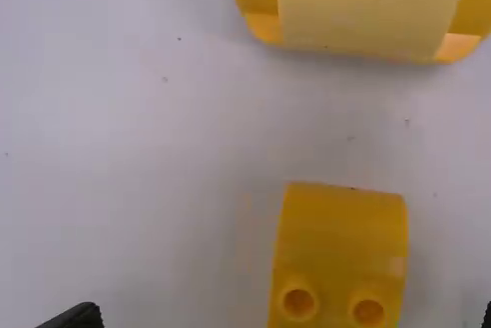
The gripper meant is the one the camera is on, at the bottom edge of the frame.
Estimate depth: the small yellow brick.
9.0 cm
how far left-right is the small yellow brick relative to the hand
1.0 cm to the right
